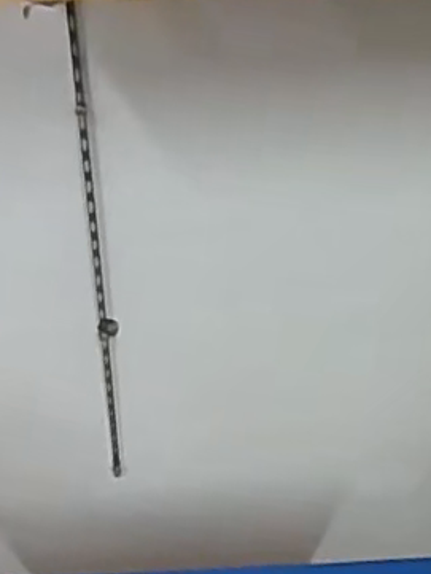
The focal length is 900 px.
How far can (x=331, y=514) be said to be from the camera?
4.597 feet

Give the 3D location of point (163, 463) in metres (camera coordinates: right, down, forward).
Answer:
(-0.081, 0.273, 1.365)

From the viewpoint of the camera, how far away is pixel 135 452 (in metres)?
1.37

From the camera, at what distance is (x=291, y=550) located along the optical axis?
1.44m

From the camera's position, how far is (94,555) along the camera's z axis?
1.42 m

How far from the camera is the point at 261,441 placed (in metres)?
1.35

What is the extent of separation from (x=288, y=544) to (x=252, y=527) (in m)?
0.07

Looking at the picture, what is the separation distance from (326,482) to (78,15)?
0.83 meters

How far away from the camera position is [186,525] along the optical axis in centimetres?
143.1

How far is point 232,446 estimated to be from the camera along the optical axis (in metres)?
1.36

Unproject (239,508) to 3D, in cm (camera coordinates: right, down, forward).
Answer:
(3.8, 35.5, 142.0)

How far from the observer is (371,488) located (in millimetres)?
1365

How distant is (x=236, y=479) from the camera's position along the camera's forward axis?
1.39 meters

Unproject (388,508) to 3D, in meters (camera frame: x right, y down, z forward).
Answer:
(0.268, 0.343, 1.382)
